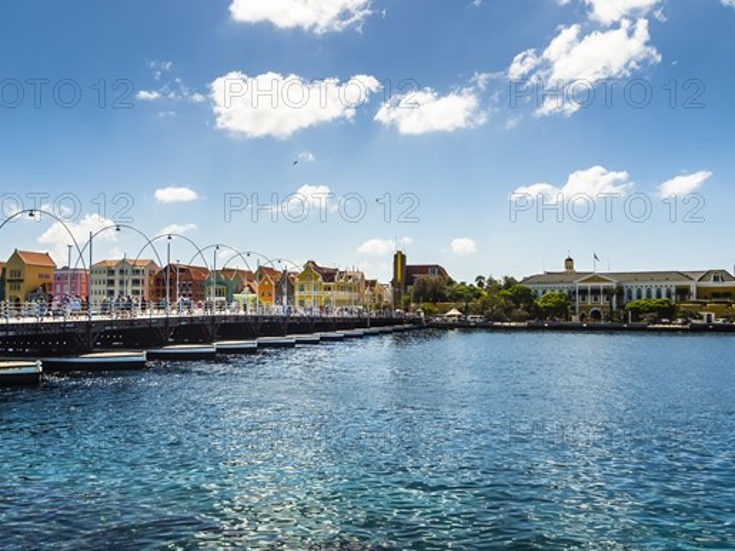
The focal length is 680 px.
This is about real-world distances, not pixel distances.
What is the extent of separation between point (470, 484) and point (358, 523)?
5778mm

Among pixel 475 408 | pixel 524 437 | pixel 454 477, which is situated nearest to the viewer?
pixel 454 477

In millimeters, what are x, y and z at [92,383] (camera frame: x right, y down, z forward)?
(-21050, 8250, 51771)

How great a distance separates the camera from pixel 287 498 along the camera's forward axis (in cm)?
2196

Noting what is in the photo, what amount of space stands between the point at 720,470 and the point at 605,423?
1126cm

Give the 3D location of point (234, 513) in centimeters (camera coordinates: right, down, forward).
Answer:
(-397, 710, 2022)

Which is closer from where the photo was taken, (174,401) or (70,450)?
(70,450)

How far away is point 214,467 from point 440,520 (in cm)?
990

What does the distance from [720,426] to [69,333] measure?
5517 centimetres

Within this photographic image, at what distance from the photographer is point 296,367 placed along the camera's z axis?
71.0 metres

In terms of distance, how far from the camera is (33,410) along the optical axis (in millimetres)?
38537

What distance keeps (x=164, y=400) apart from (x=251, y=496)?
23857 millimetres

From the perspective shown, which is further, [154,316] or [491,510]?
[154,316]

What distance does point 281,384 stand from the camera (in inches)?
2160

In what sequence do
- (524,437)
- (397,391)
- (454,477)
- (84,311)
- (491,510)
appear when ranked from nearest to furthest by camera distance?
(491,510)
(454,477)
(524,437)
(397,391)
(84,311)

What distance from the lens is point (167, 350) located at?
75110 mm

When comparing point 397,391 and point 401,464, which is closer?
point 401,464

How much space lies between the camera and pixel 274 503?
21455 mm

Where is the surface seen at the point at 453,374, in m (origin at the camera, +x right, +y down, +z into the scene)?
(8.32, 9.67, 66.07)

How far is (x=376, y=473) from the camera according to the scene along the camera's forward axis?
25.4 metres

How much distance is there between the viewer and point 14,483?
75.8 ft

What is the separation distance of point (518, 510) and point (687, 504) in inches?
228

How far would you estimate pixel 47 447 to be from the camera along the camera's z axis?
2887cm
